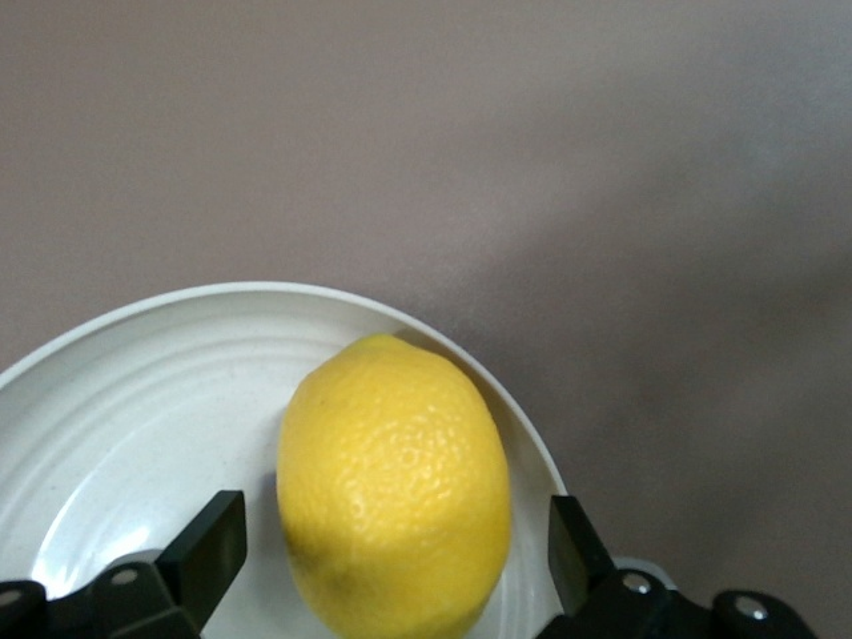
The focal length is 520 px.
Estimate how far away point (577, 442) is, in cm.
20.1
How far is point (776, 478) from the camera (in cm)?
22.0
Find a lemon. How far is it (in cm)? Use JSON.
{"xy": [394, 473], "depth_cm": 12.2}
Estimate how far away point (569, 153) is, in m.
0.230
